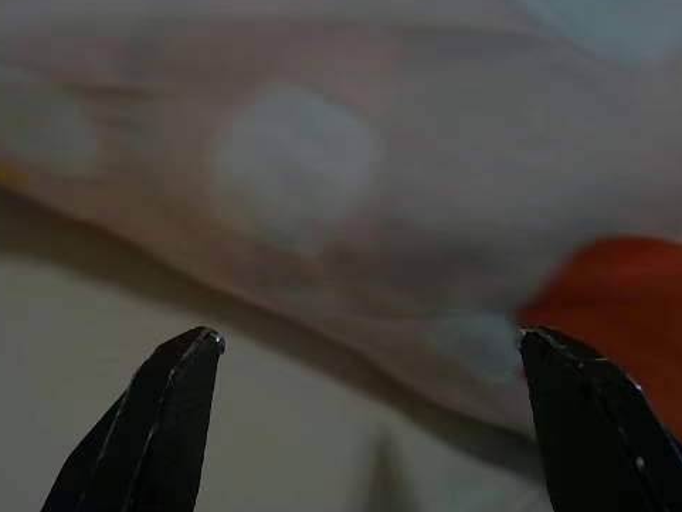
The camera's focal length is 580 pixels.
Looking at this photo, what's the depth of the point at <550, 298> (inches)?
4.9

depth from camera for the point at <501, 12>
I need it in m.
0.116

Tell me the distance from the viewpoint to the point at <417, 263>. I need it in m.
0.130

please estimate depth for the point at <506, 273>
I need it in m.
0.125

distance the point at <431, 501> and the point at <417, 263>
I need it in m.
0.079

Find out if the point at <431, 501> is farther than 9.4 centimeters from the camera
Yep

